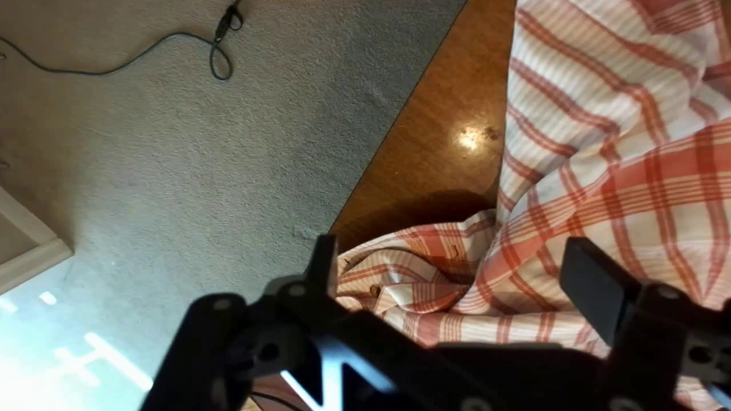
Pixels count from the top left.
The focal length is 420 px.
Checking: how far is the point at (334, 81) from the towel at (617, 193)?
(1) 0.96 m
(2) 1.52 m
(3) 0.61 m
1
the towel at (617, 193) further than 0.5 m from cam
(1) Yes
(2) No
2
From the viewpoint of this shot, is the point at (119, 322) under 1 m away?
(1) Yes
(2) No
2
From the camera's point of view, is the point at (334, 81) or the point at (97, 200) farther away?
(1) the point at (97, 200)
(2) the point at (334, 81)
1
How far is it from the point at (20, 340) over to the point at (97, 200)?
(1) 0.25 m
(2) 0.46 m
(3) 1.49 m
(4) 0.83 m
3
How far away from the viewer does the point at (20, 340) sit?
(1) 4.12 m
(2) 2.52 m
2
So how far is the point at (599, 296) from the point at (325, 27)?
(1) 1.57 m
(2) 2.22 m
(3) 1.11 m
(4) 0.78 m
3
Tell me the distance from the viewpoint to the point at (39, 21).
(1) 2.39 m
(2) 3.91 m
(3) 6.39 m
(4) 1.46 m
4
